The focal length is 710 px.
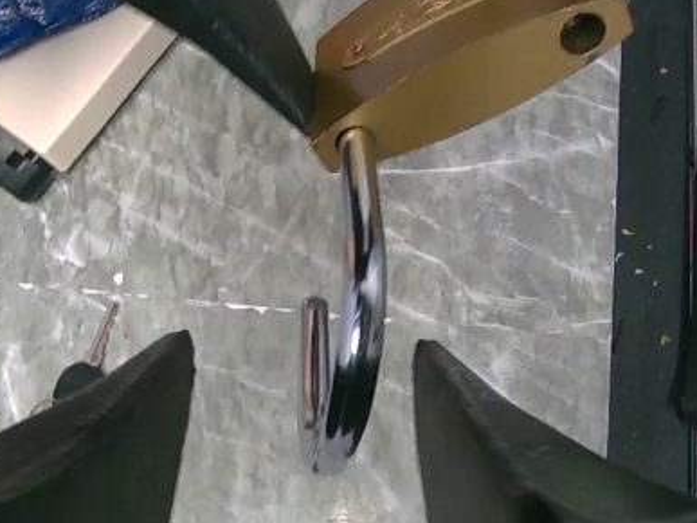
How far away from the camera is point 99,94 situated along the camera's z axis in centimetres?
39.4

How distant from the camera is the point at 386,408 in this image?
1.099 ft

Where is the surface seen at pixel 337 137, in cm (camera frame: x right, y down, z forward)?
(-0.2, -2.6, 14.9)

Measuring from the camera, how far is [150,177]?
1.307ft

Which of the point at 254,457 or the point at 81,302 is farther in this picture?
the point at 81,302

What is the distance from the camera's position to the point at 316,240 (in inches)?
14.49

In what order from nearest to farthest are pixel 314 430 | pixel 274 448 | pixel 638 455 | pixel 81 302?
pixel 314 430 → pixel 638 455 → pixel 274 448 → pixel 81 302

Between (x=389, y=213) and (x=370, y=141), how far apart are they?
219 mm

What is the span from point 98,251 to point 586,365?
0.26 m

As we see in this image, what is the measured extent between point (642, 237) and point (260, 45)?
25.8 cm

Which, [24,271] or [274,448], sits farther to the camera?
[24,271]

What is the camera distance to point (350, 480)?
328 millimetres

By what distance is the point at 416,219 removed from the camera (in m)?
0.36

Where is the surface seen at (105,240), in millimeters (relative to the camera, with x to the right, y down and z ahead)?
(-136, -12, 391)

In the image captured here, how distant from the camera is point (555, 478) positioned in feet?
0.26

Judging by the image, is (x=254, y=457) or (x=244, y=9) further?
(x=254, y=457)

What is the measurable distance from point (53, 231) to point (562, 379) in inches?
11.28

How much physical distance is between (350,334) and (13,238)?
0.34m

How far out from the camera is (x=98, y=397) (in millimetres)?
107

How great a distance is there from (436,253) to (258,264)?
9.3cm

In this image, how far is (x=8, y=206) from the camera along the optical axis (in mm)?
410

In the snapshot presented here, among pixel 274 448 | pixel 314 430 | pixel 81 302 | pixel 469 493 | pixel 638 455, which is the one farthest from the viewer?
pixel 81 302

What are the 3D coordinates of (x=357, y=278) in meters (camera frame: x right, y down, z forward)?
(0.002, 0.003, 0.125)
